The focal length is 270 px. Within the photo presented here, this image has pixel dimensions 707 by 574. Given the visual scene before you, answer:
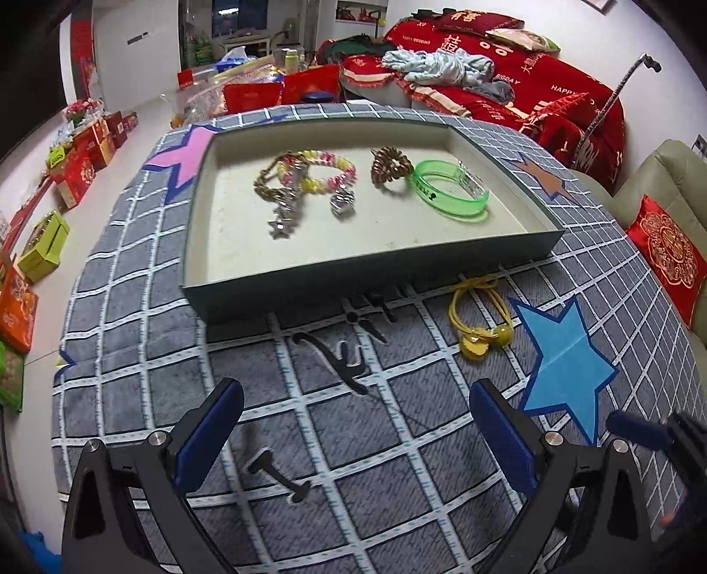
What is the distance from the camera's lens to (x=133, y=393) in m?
0.110

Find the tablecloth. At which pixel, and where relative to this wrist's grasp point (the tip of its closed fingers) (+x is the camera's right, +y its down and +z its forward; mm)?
(336, 442), offset (-9, 31, -14)

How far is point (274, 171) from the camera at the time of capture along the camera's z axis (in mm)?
227

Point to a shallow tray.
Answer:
(376, 274)

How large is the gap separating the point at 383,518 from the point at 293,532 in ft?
0.138

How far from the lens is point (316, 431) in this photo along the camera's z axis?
0.388ft

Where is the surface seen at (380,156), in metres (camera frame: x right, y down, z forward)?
(0.022, -0.137, 0.229)

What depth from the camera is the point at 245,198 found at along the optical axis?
8.04 inches

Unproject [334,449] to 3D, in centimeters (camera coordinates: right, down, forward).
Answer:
(-1.0, 6.9, 11.4)

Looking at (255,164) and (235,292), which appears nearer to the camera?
(235,292)

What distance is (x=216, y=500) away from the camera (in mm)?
91

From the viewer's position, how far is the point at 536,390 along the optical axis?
13.9cm

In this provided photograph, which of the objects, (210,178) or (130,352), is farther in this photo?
(210,178)

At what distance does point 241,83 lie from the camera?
1.599ft

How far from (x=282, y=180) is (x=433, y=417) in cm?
21.4

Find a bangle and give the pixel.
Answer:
(451, 190)

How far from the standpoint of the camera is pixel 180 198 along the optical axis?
20.4 cm

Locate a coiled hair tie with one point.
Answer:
(391,166)

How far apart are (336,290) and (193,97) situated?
27.31 inches

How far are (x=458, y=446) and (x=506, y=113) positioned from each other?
4.740ft

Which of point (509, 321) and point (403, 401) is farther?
point (509, 321)
